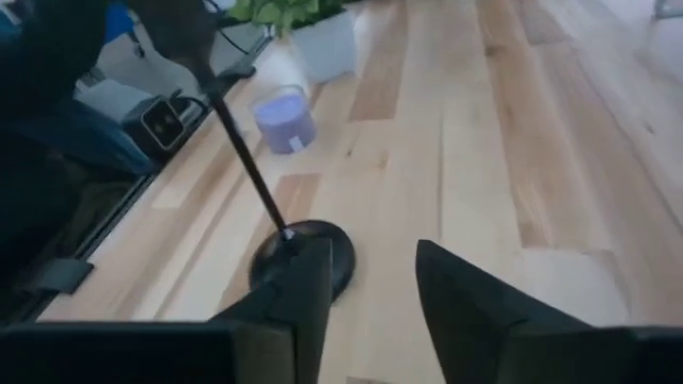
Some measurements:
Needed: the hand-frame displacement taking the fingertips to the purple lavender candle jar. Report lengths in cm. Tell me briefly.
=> Travel 6.5 cm to the left, 1.6 cm up and 22.6 cm forward.
